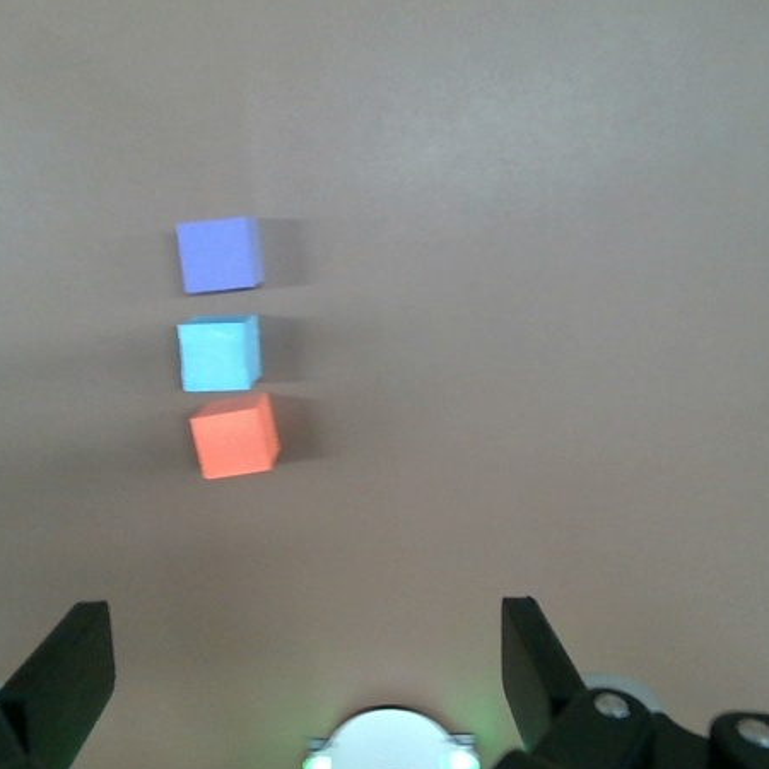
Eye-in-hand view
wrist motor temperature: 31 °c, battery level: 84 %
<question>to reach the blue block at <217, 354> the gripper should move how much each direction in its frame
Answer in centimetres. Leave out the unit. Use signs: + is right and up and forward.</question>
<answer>[-10, 2, 42]</answer>
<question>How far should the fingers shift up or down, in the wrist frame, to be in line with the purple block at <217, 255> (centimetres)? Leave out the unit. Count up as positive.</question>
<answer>11</answer>
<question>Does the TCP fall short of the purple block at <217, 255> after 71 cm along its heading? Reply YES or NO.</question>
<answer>NO</answer>
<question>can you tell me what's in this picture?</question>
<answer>three colored blocks, one purple-blue, one light blue and one orange-red, sit in a column on a plain grey-brown surface, with dark gripper fingers at the bottom edge.</answer>
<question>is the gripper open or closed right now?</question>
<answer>it's open</answer>
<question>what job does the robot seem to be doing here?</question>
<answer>picking up or arranging blocks</answer>
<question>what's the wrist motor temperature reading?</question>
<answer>the wrist motor temperature is 31 °c.</answer>
